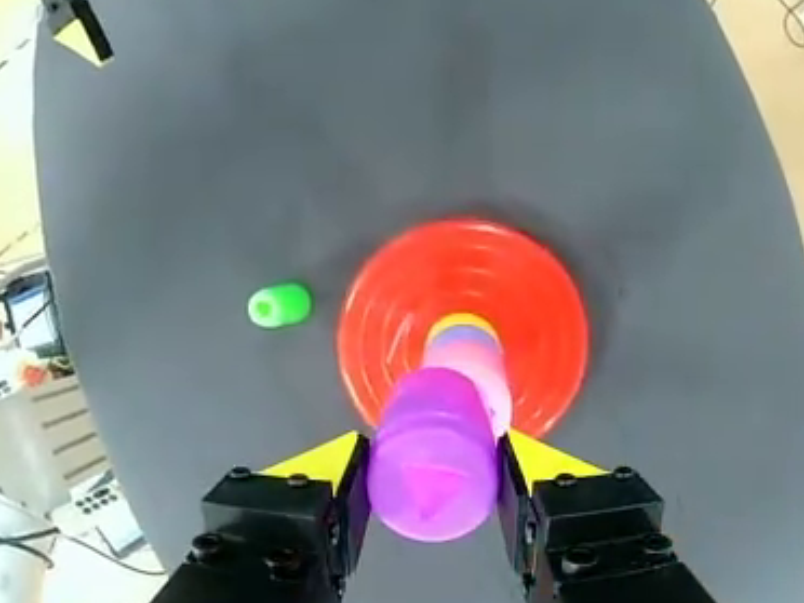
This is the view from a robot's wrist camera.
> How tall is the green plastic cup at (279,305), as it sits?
52 mm
